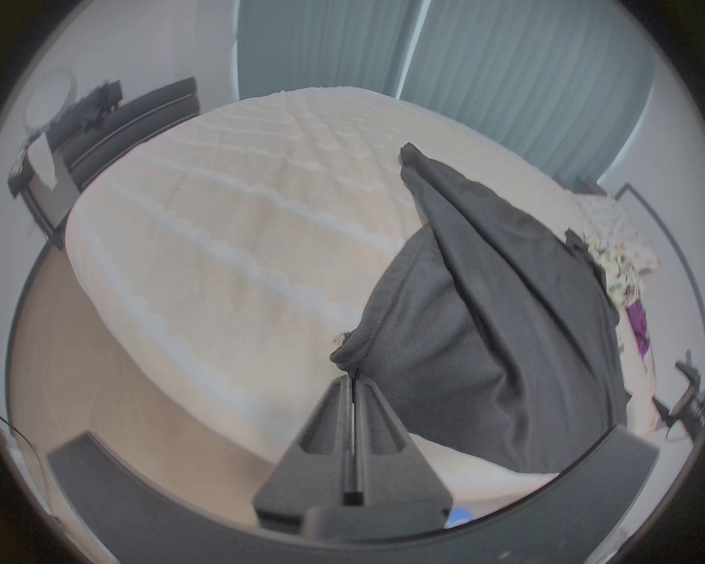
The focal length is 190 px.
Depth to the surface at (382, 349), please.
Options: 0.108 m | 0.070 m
0.108 m
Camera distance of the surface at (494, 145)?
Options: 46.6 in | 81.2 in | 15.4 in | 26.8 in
26.8 in
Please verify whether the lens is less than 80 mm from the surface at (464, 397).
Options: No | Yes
No
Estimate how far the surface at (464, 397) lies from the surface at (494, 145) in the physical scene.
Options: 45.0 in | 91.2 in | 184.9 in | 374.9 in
45.0 in
